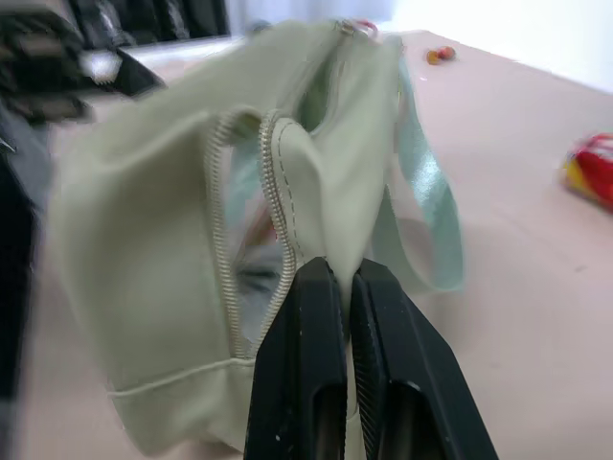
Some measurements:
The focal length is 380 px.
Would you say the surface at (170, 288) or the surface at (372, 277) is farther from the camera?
the surface at (170, 288)
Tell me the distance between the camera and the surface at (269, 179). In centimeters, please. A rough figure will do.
10 centimetres
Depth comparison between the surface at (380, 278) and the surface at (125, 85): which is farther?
the surface at (125, 85)
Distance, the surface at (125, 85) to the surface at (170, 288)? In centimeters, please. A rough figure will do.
17 centimetres
